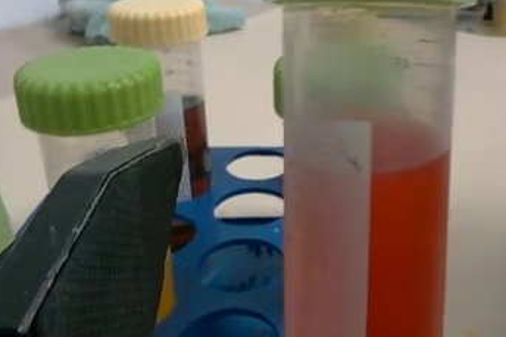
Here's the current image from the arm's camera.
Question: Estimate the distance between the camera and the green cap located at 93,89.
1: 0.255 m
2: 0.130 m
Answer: 2

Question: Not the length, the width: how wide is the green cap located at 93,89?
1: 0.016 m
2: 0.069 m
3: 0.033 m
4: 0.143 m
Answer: 3

